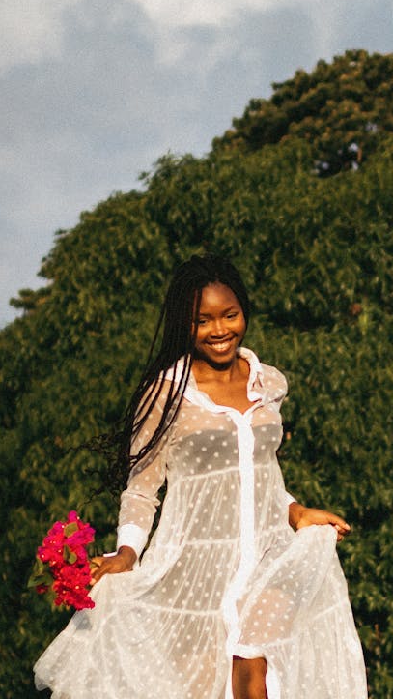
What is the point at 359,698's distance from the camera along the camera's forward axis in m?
5.13

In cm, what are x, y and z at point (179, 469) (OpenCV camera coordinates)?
(-7, 50, 551)

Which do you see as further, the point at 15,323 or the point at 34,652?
the point at 15,323

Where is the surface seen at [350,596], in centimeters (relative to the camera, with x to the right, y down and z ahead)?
(125, 199, 1058)

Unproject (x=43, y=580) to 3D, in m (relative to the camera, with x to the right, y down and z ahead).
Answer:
(-0.63, 0.95, 5.40)

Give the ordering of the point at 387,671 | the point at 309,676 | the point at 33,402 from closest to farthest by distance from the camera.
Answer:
the point at 309,676
the point at 387,671
the point at 33,402

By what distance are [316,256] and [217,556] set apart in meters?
7.01

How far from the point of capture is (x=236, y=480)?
5.38 m

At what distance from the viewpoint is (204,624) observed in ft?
17.2

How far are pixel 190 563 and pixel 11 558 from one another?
771cm

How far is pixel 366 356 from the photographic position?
11.1 meters

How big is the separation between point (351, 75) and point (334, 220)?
1384 cm

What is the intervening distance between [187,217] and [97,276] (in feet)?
3.53

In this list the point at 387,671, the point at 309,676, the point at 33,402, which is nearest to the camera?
the point at 309,676

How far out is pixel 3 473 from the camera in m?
13.2

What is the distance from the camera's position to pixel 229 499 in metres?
5.37

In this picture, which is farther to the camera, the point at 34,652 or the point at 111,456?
the point at 34,652

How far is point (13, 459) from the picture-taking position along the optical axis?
13.0m

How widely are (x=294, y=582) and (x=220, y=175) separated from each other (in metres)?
8.36

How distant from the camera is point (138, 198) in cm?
1348

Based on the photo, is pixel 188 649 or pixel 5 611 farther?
pixel 5 611

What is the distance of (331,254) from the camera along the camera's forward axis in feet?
39.6

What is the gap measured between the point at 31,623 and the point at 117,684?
7199 millimetres
